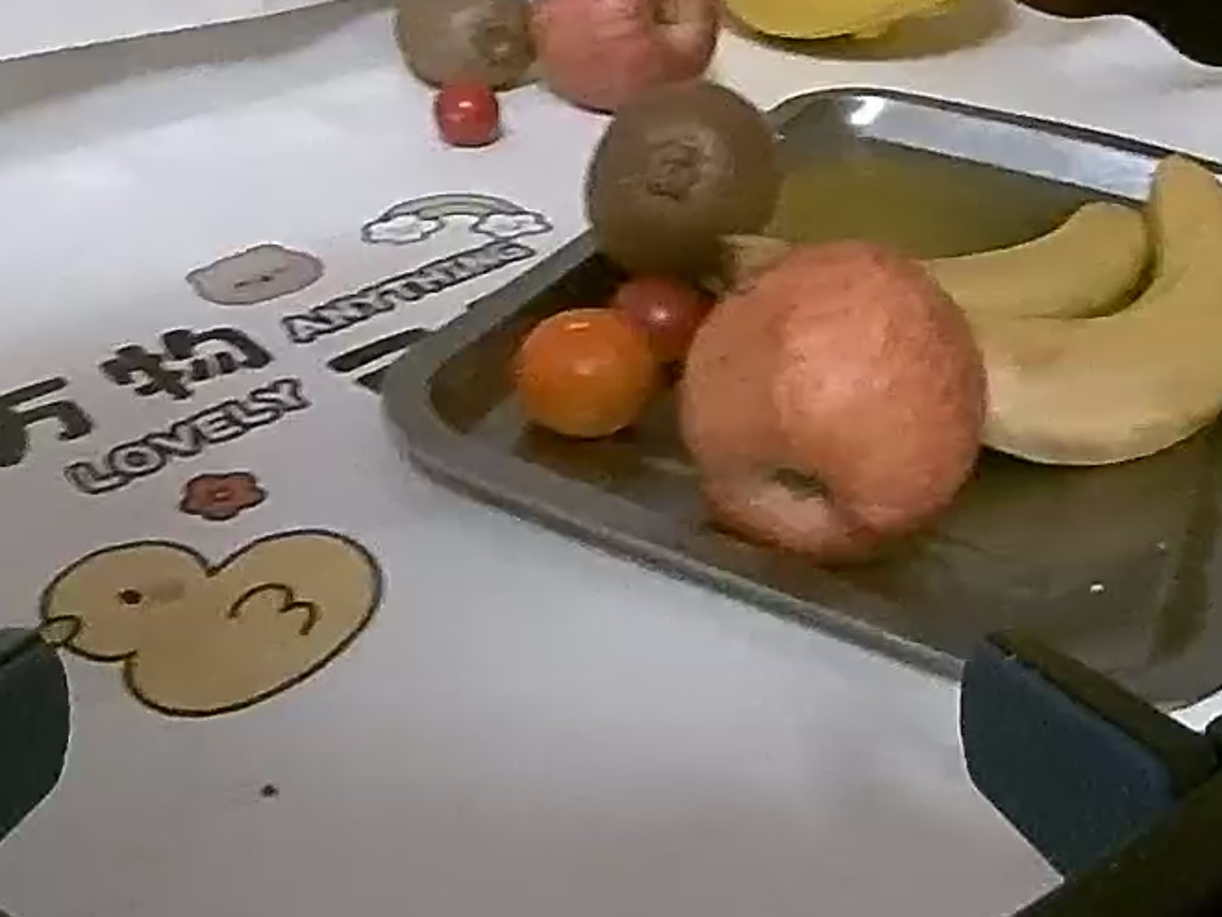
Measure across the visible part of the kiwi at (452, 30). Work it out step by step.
Real size ≈ 5.6 cm
Edges: (395, 30), (532, 30)
Size in pixels = 532 − 395 = 137 px
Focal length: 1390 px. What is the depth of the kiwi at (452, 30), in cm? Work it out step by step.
Depth = focal length × real size / size in pixels = 1390 × 5.6 / 137 = 56.8 cm
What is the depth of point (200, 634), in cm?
26.9
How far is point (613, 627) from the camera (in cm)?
27.5
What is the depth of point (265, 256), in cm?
42.2
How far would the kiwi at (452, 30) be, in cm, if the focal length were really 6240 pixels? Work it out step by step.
Depth = focal length × real size / size in pixels = 6240 × 5.6 / 137 = 255.1 cm
